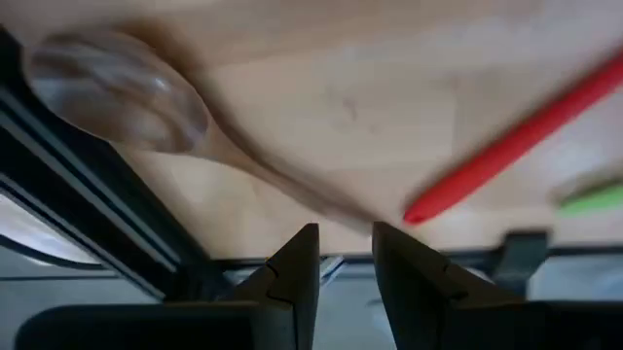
From fingertips to the wooden spoon at (128, 92), what's the distance? Use metres. A rough figure will do. Leave out the unit. 0.11
